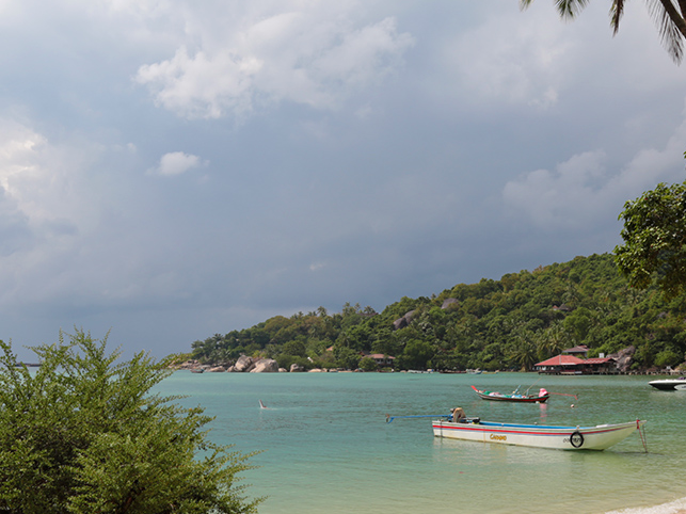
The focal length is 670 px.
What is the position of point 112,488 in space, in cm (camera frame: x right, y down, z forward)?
(-251, 252, 733)

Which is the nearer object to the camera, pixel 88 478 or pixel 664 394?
pixel 88 478

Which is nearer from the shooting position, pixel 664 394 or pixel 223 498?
pixel 223 498

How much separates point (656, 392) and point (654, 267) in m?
58.3

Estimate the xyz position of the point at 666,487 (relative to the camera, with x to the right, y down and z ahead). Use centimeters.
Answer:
(799, 571, 1688)

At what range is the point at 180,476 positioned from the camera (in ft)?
24.6

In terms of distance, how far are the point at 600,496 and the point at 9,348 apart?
13416 mm

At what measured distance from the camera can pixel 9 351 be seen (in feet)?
29.6

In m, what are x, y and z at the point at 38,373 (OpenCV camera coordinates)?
(-4.11, 1.57, 9.06)

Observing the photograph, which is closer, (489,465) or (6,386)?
(6,386)

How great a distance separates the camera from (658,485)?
17.2 meters

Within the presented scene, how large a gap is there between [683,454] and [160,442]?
2096 centimetres

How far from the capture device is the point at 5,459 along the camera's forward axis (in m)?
7.67

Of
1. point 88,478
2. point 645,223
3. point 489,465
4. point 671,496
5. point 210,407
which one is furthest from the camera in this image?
point 210,407

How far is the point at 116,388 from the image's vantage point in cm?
919

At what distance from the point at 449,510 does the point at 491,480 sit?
4.58 metres

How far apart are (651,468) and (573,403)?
3343cm

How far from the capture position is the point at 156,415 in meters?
9.30

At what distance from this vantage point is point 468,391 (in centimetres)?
7307

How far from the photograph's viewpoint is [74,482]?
7.98m

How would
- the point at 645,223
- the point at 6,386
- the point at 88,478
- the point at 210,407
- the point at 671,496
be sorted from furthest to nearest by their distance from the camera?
the point at 210,407, the point at 671,496, the point at 645,223, the point at 6,386, the point at 88,478

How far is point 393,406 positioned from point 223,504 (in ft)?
152

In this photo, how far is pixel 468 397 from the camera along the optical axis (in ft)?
210
